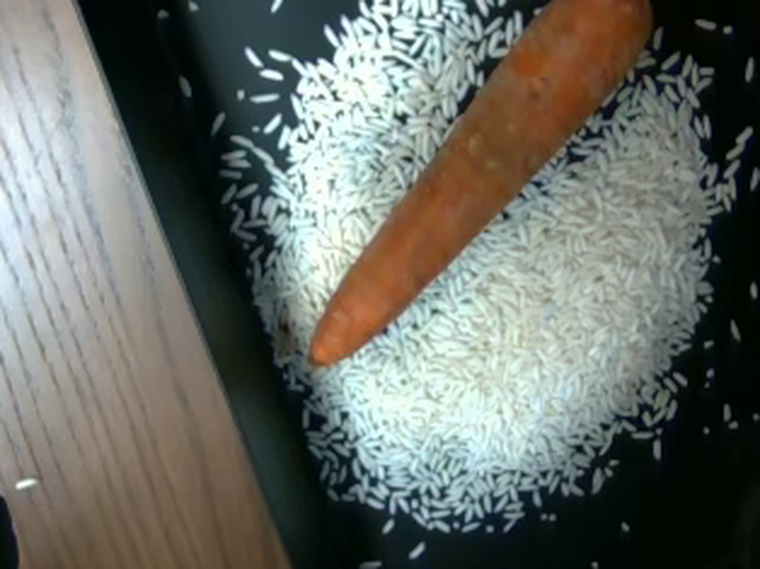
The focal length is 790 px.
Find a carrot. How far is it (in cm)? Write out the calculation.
Location: (565, 69)
Endpoints: (443, 145), (506, 201)
Size in pixels = sqrt((506 - 443)^2 + (201 - 145)^2) = 84 px
True size: about 2.2 cm
Distance from the camera = focal length * true size / size in pixels = 790 * 2.2 / 84 = 20.7 cm
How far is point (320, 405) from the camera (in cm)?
23.7
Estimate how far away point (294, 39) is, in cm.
21.0
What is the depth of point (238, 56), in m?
0.210
